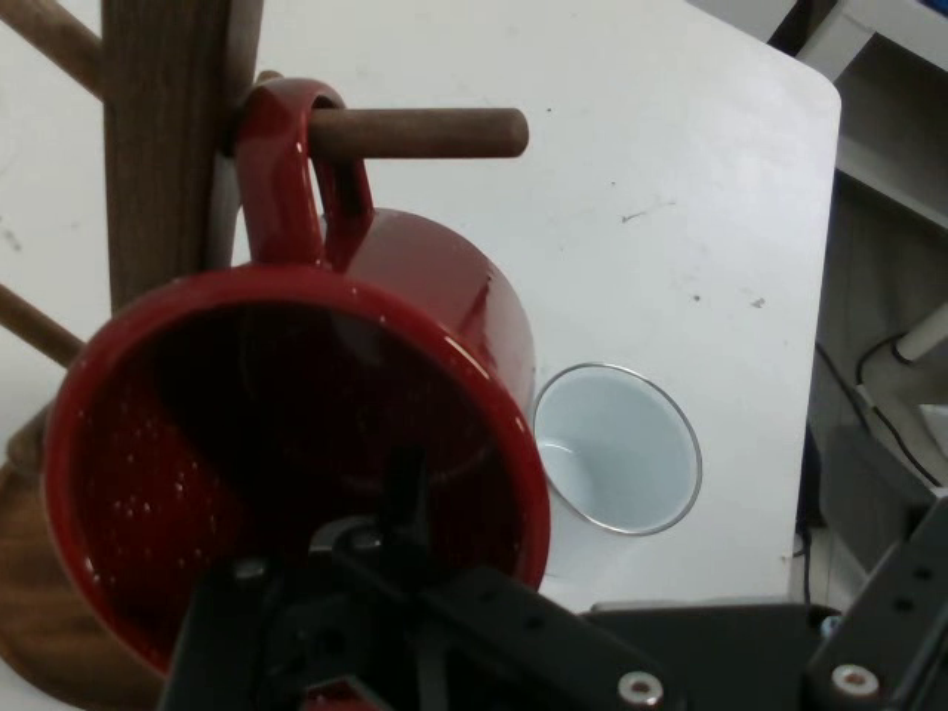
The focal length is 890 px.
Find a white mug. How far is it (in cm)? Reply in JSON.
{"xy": [613, 445], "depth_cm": 46.2}
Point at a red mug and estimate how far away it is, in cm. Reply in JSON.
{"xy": [296, 445], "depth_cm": 24.6}
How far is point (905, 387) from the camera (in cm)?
138.3
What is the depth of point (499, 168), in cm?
58.5
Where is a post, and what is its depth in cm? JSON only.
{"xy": [165, 147], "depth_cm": 17.5}
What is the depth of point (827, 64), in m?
1.156
